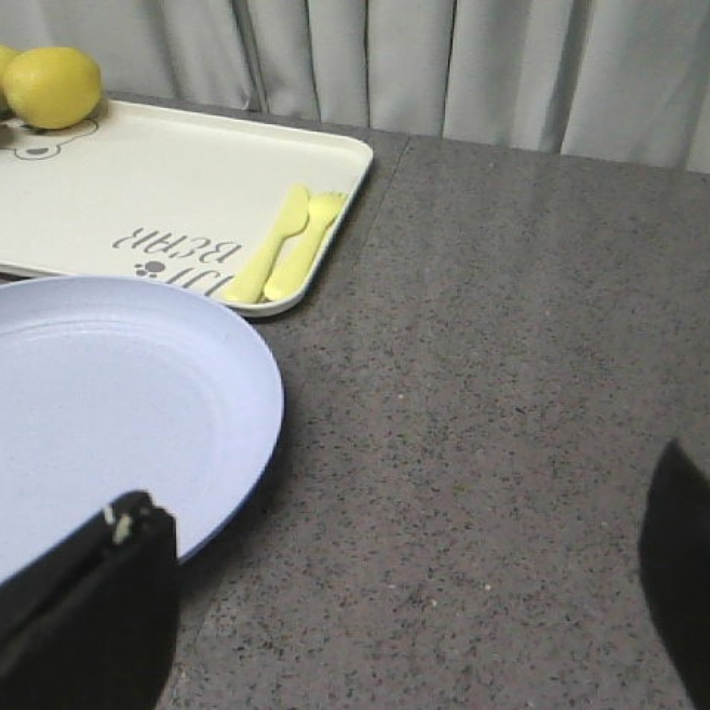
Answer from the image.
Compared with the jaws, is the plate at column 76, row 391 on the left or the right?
Left.
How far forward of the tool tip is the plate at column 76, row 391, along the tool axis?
10.2 in.
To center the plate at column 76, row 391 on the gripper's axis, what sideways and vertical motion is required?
Left 6.8 in / down 3.7 in.
